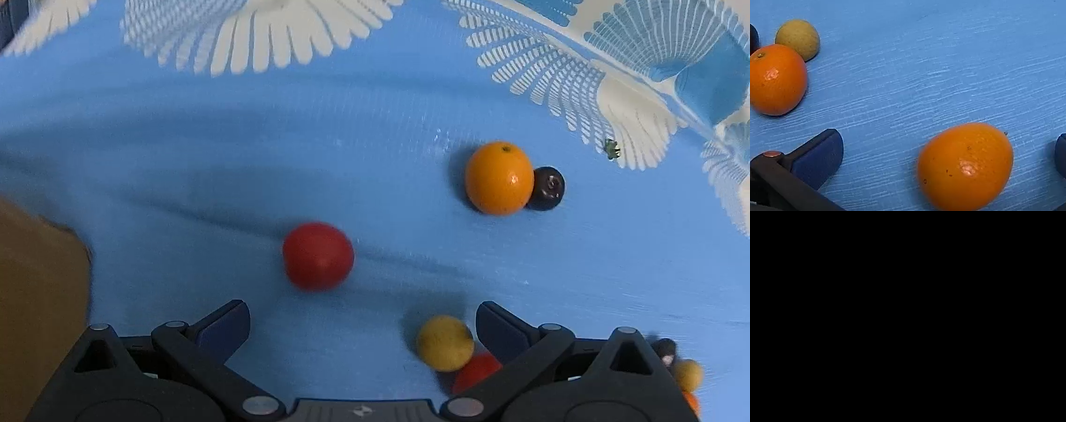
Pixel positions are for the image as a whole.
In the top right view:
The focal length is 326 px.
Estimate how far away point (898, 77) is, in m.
0.176
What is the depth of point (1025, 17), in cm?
21.1
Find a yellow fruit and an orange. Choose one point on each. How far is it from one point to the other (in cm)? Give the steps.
Yellow fruit: pixel (799, 39), depth ≈ 17.7 cm
Orange: pixel (965, 168), depth ≈ 11.3 cm
Difference in the image plane ≈ 10.7 cm
Depth difference = 17.7 − 11.3 = 6.4 cm
Straight-line distance = √(difference in the image plane² + depth difference²) = √(10.7² + 6.4²) = 12.5 cm
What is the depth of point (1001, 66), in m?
0.181
